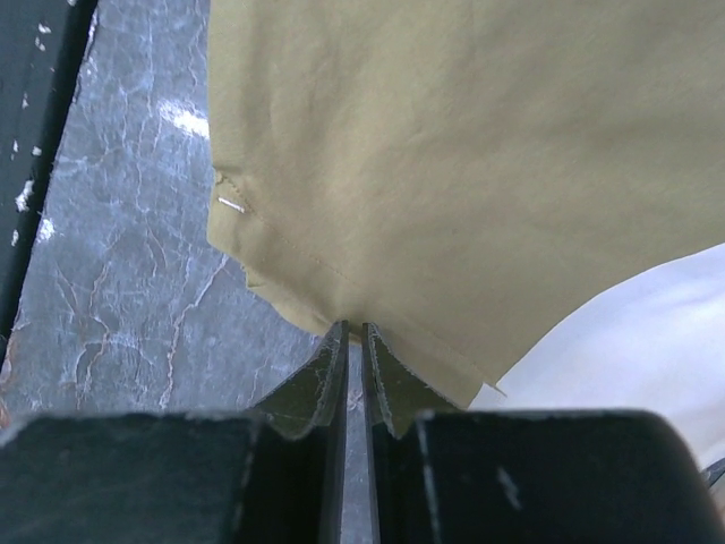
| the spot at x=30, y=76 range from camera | 6.0 inches. |
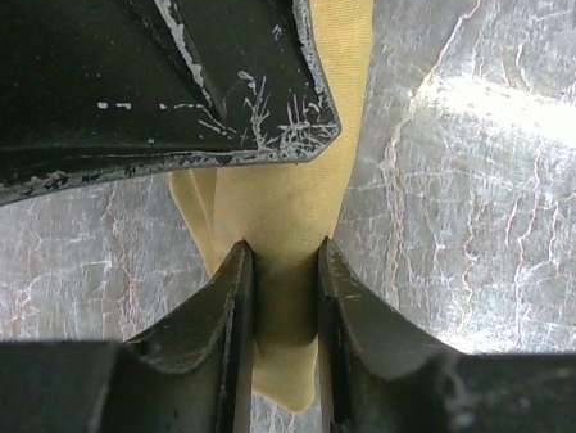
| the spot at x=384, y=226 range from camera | 6.3 inches. |
